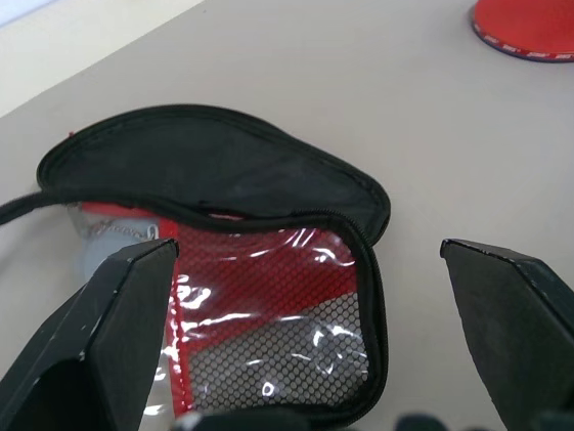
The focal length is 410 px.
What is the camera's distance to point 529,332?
0.071m

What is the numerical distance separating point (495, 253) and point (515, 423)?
3.2 centimetres

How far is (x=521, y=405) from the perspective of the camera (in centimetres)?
7.3

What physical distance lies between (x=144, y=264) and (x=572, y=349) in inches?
2.92

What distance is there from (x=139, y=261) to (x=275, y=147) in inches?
8.66

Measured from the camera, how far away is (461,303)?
0.096 m

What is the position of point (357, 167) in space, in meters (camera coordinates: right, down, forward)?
(0.049, -0.033, 0.281)

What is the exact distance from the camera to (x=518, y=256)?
0.078 metres

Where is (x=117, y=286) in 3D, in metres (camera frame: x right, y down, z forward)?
(-0.029, 0.012, 0.068)

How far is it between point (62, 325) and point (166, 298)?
0.033m

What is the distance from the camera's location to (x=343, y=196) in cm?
26.1

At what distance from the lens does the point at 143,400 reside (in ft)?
0.248

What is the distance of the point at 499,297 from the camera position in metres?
0.079

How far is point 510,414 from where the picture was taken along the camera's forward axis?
0.076 meters

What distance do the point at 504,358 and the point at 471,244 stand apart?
27 millimetres

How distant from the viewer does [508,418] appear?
0.077m

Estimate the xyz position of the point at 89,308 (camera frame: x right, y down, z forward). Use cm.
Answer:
(-3.2, 1.5, 6.3)
